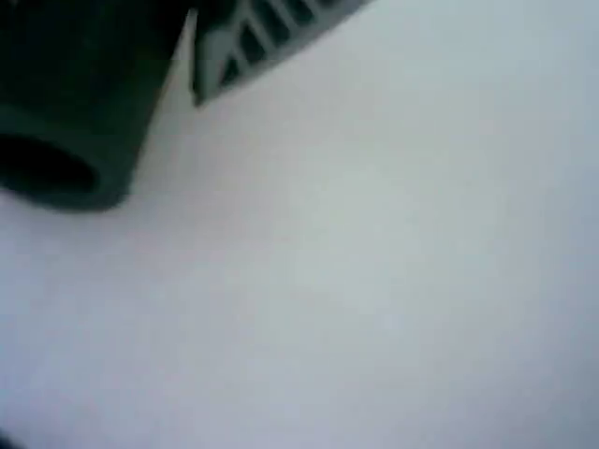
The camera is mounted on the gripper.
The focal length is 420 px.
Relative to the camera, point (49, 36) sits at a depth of 2.5 inches.
